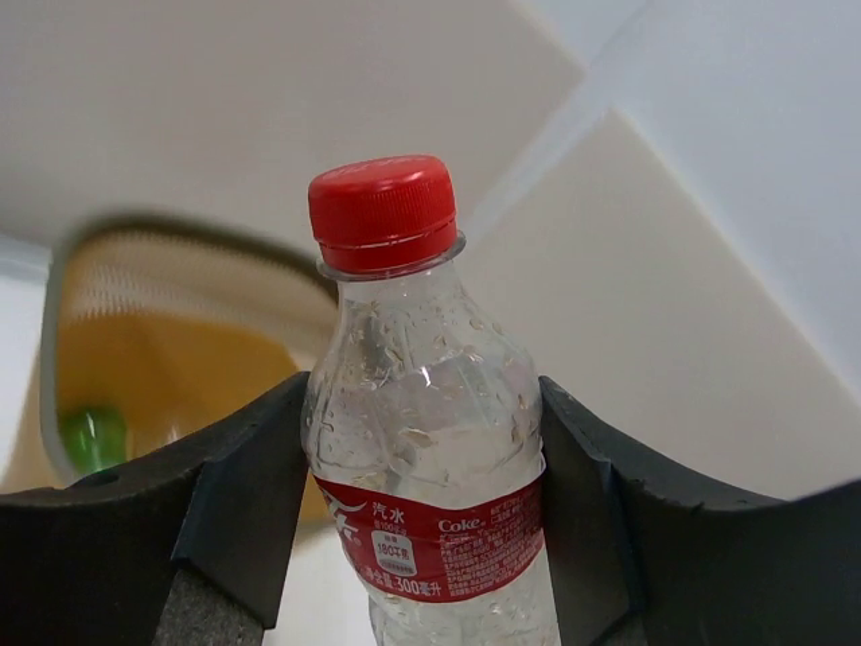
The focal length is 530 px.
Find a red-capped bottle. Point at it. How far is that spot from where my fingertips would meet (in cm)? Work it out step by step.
Where the fingertips would meet: pixel (421, 387), depth: about 14.9 cm
Red-capped bottle: pixel (423, 416), depth: about 10.8 cm
Ahead = object depth - fingertip depth = 10.8 - 14.9 = -4.1 cm
Right of the fingertips: about 0.2 cm
Down from the fingertips: about 0.1 cm
Total distance = sqrt(ahead^2 + right^2 + down^2) = sqrt((-4.1)^2 + 0.2^2 + 0.1^2) = 4.1 cm
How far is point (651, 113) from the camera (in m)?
0.641
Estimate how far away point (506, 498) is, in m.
0.115
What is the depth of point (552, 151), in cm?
72.3
